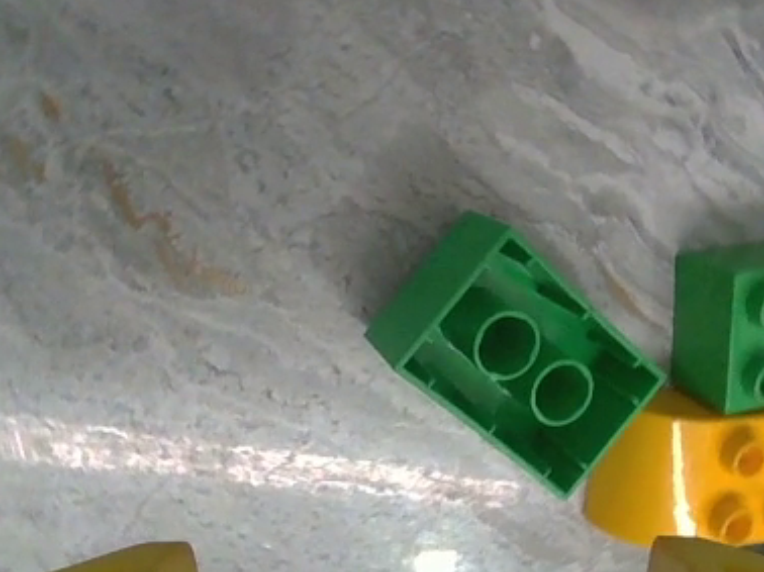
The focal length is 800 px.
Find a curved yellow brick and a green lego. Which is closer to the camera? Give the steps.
Curved yellow brick: at (692, 471), depth ≈ 17.0 cm
Green lego: at (486, 326), depth ≈ 14.1 cm
Compare the depths: 14.1 < 17.0
Closer: green lego
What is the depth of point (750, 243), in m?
0.182
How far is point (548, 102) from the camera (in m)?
0.158
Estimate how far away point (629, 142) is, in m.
0.166
